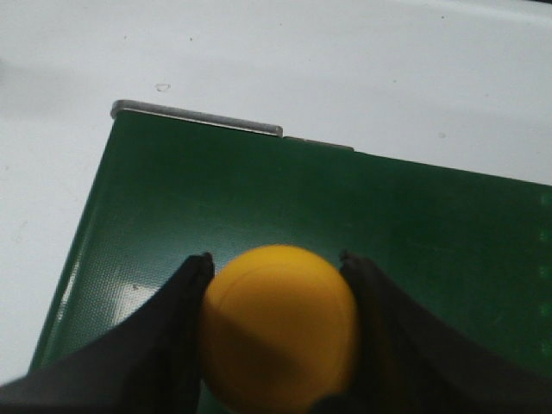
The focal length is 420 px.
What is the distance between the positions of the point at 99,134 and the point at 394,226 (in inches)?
7.47

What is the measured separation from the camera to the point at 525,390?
6.2 centimetres

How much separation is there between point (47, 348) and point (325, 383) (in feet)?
0.390

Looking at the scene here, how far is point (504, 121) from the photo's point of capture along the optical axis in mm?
270

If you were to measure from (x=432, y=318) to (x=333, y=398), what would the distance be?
2.6 cm

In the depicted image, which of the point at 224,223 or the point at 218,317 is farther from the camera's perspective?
the point at 224,223

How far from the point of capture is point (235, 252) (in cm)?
17.3

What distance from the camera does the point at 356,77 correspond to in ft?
0.918

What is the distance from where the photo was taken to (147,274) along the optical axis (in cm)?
17.0

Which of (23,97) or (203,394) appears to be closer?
(203,394)

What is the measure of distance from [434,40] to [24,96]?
0.894 ft

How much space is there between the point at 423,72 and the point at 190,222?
192 millimetres

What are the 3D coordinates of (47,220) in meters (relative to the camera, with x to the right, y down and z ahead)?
(-0.134, 0.019, 0.249)

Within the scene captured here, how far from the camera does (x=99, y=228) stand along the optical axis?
17.6 cm

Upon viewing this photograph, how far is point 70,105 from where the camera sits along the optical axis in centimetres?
27.3

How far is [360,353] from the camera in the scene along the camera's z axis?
0.102m

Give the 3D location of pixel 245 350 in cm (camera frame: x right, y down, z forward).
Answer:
(-0.7, 3.7, 9.6)

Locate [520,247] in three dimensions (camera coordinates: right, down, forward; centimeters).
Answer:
(10.0, 2.4, 17.5)

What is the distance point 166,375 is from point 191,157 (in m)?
0.120

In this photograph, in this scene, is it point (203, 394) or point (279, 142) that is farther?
point (279, 142)

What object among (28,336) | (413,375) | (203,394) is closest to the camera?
(413,375)

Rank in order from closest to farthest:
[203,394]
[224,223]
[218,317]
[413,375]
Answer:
[413,375], [218,317], [203,394], [224,223]

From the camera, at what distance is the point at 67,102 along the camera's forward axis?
10.75 inches
